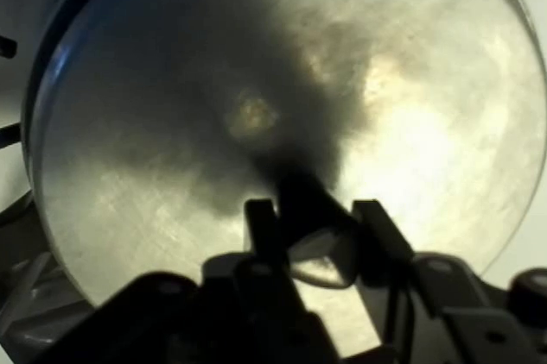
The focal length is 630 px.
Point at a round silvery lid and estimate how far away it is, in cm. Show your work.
Position in the image: (304, 39)
Endpoints: (34, 105), (541, 63)
Size in the image = sqrt((541 - 34)^2 + (105 - 63)^2) = 509 px
True size ≈ 13.9 cm
Distance from the camera = focal length * true size / size in the image = 630 * 13.9 / 509 = 17.2 cm
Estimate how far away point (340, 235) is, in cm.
15.4
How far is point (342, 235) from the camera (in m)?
0.15
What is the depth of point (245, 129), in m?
0.17
